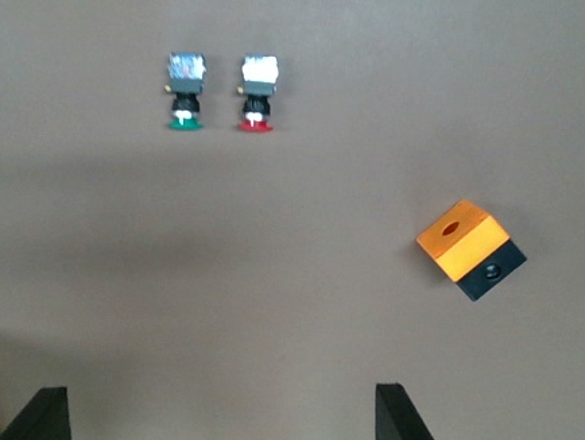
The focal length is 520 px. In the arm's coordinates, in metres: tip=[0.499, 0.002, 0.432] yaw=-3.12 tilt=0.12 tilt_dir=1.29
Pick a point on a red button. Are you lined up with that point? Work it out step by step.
Red button: pixel (256, 93)
Spot straight below the gripper: (256, 169)
Error right in the image: about 0.001 m
Error up in the image: about 0.084 m
Image right, in the arm's axes = (cos(yaw), sin(yaw)) = (cos(-3.12), sin(-3.12)) = (-1.000, -0.022)
Image up, in the arm's axes = (-sin(yaw), cos(yaw)) = (0.022, -1.000)
Move = error right * image right + error up * image up = 0.001 * (-1.000, -0.022) + 0.084 * (0.022, -1.000) = (0.001, -0.084) m
New position = tip + move = (0.499, 0.002) + (0.001, -0.084) = (0.500, -0.082) m
Length of the move = sqrt(0.001^2 + (-0.084)^2) = 0.084 m
Lined up (within 0.02 m)? 0.084 >= 0.02, so no
